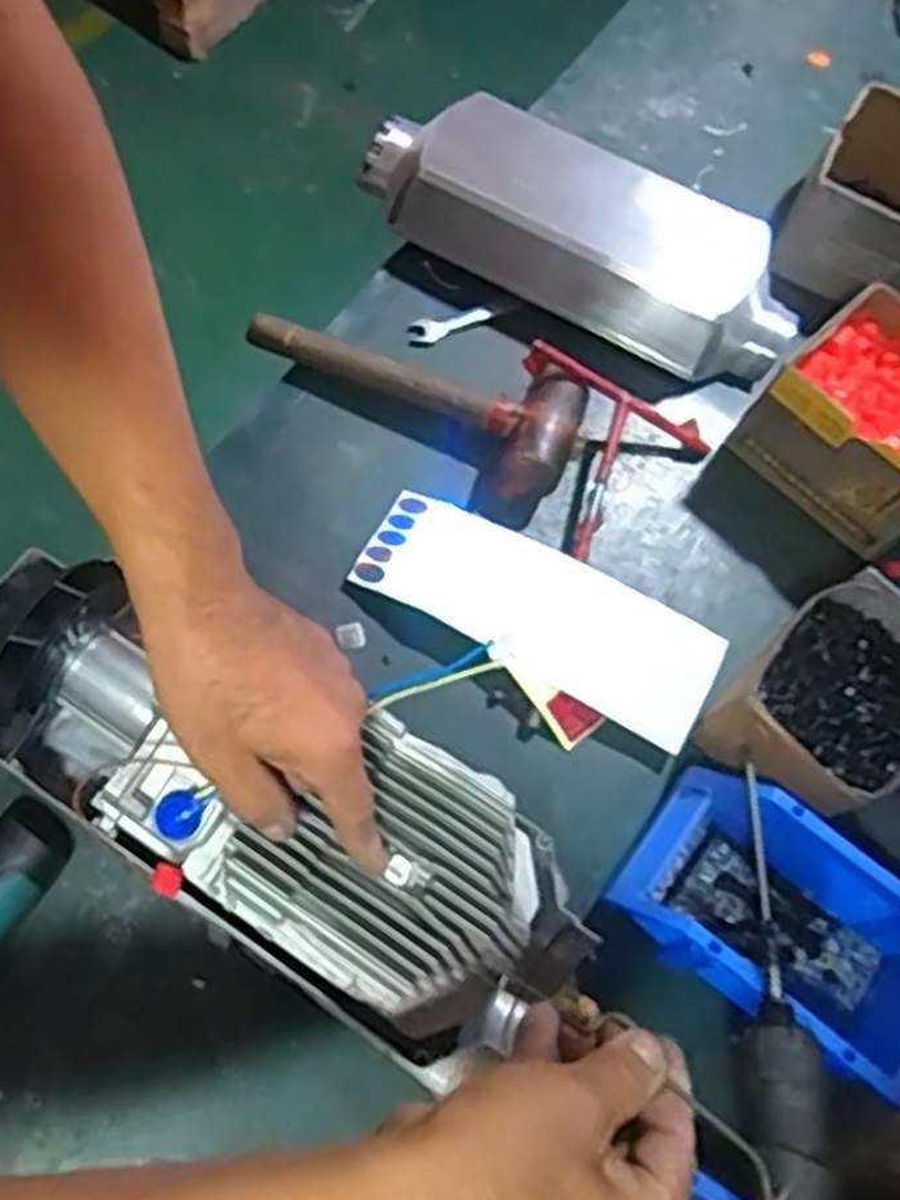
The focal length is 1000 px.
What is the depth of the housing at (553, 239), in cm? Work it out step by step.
Opposite edges: (379, 127), (797, 334)
Real size ≈ 40.1 cm
Size in the image = sqrt((797 - 379)^2 + (334 - 127)^2) = 466 px
Depth = focal length * real size / size in the image = 1000 * 40.1 / 466 = 86.1 cm
